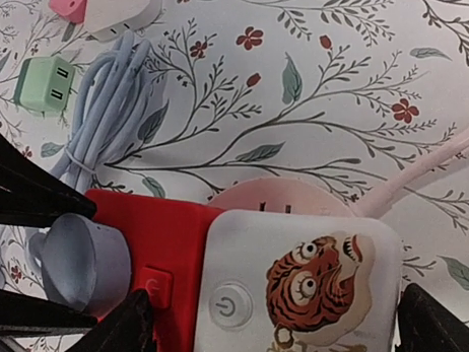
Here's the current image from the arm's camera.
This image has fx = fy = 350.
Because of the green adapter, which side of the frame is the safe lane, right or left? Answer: right
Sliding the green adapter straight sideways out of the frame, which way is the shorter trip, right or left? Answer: left
